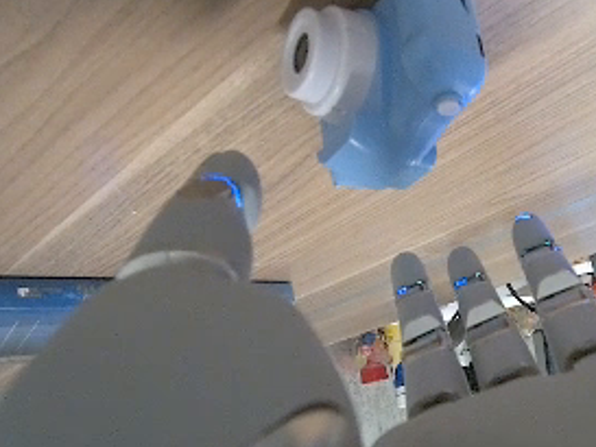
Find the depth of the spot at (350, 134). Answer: The estimated depth of the spot at (350, 134) from the camera is 158 mm.
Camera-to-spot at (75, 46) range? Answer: In this image, the depth of the spot at (75, 46) is roughly 199 mm.
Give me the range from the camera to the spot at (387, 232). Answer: Seen from the camera, the spot at (387, 232) lies at a depth of 419 mm.
